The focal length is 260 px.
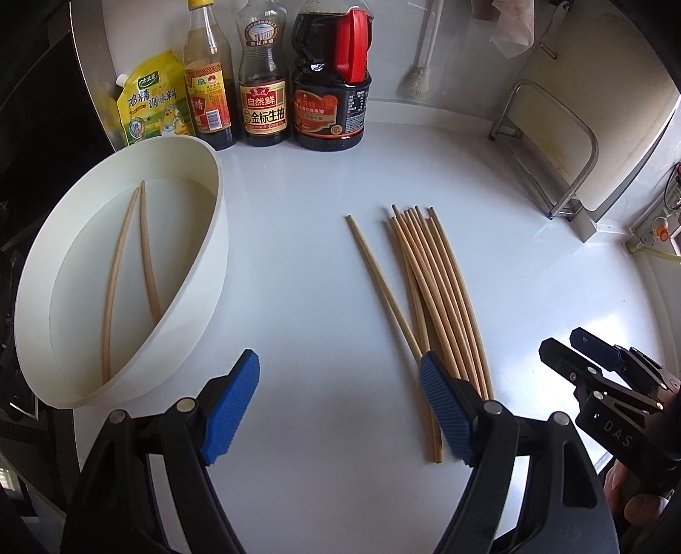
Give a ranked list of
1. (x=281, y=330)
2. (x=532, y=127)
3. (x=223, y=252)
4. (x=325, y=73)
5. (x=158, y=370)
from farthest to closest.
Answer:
(x=532, y=127), (x=325, y=73), (x=281, y=330), (x=223, y=252), (x=158, y=370)

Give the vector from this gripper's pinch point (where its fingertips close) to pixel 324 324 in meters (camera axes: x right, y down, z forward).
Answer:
(-0.013, -0.003, 0.081)

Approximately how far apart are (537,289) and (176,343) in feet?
1.179

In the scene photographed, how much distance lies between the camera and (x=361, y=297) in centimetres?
22.6

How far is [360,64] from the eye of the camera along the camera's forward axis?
21.1 centimetres

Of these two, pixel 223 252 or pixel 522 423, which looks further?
pixel 223 252

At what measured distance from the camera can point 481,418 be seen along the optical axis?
0.068 metres

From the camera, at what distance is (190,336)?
0.160 m

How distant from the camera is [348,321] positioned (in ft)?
0.704

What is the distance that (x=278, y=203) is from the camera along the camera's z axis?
0.883 feet

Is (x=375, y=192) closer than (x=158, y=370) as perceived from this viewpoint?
No

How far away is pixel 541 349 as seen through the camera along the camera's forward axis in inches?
5.37

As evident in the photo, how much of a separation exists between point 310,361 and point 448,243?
0.600 ft

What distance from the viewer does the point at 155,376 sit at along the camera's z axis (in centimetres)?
13.3

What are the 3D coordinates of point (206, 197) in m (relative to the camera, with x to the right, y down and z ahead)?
(-0.140, -0.091, 0.236)

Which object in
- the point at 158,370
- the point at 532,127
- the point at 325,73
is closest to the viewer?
the point at 158,370

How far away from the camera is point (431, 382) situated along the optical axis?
103 mm

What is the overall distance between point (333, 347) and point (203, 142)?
8.80 inches

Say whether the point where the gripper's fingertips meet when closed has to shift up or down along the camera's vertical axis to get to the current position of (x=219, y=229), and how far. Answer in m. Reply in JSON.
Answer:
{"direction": "up", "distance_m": 0.073}

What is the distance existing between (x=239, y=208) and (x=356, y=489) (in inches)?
11.40

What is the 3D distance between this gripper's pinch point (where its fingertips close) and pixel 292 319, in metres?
0.090

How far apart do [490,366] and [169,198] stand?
14.67 inches

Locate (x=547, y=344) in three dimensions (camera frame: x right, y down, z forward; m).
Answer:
(0.140, 0.040, 0.132)

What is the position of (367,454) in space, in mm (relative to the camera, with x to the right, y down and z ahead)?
(20, 127, 165)

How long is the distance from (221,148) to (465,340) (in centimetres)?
39.1

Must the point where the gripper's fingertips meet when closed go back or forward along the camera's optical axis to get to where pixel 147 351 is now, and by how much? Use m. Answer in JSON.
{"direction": "back", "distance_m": 0.019}
